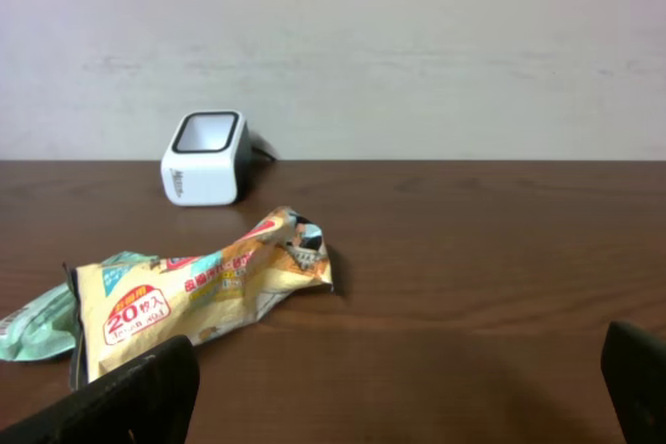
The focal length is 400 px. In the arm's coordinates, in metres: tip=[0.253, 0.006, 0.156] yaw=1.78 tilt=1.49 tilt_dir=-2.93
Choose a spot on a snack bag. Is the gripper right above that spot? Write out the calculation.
Snack bag: at (156, 300)
Going straight down, the gripper lands: below the picture
Gap right in the picture ≈ -0.152 m
Gap up in the picture ≈ 0.131 m
Picture right, in the arm's axes = (cos(yaw), sin(yaw)) = (cos(1.78), sin(1.78)) = (-0.208, 0.978)
Picture up, in the arm's axes = (-sin(yaw), cos(yaw)) = (-0.978, -0.208)
Move = gap right · picture right + gap up · picture up = -0.152 · (-0.208, 0.978) + 0.131 · (-0.978, -0.208) = (-0.097, -0.176) m
New position = tip + move = (0.253, 0.006) + (-0.097, -0.176) = (0.156, -0.170) m
Distance to move = √((-0.097)² + (-0.176)²) = 0.201 m
Lined up (within 0.02 m)? 0.201 ≥ 0.02, so no
